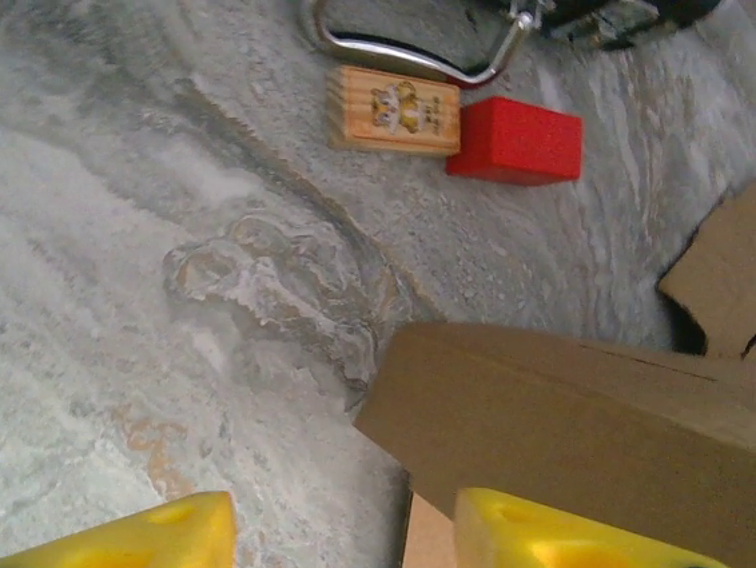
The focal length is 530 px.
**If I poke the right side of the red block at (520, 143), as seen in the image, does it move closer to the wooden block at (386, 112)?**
Yes.

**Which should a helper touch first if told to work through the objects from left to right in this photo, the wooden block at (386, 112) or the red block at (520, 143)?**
The wooden block.

